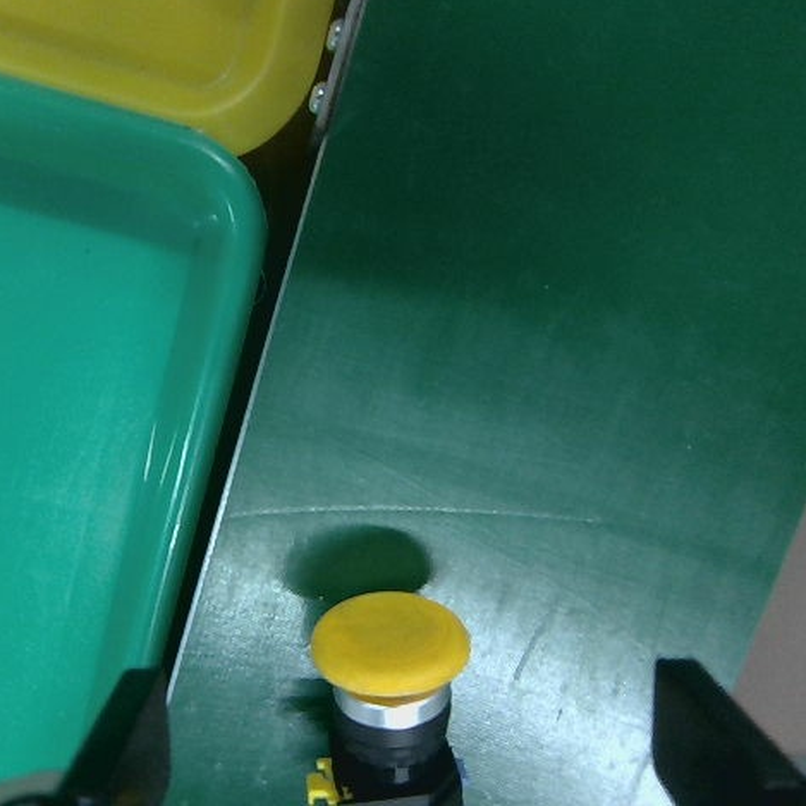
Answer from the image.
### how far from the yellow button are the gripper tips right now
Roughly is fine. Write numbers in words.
Four centimetres.

